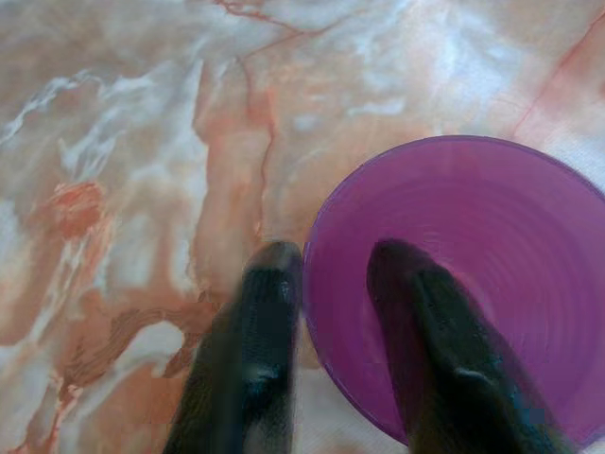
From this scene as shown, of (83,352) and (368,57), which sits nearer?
(83,352)

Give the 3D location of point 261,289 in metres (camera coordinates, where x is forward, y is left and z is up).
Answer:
(0.072, 0.008, -0.011)

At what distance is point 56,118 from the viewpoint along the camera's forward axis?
257 mm

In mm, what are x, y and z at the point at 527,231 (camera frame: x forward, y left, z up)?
(122, -72, -1)

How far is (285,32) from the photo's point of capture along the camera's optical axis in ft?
0.79

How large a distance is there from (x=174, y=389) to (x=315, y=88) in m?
0.17

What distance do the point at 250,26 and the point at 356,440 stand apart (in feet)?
0.80

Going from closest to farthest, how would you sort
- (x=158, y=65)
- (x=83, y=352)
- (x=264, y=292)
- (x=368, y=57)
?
(x=264, y=292) → (x=83, y=352) → (x=368, y=57) → (x=158, y=65)

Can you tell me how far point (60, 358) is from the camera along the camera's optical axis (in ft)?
0.60

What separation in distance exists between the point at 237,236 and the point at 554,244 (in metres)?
0.13

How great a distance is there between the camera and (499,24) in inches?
8.03

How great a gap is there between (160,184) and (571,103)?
21.3 cm

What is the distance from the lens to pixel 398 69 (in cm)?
20.7

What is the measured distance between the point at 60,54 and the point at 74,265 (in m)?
0.18

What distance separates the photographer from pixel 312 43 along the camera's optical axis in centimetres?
23.0

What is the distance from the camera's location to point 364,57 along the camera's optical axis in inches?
8.50

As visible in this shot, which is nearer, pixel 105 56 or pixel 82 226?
pixel 82 226

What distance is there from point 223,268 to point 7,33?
1.018 feet

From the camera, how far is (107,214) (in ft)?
0.70

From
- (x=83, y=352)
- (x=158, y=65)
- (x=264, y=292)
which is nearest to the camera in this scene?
(x=264, y=292)

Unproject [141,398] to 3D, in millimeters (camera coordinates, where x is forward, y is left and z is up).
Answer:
(166, 72, -74)

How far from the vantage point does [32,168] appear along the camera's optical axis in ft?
0.80

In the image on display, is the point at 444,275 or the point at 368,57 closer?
the point at 444,275
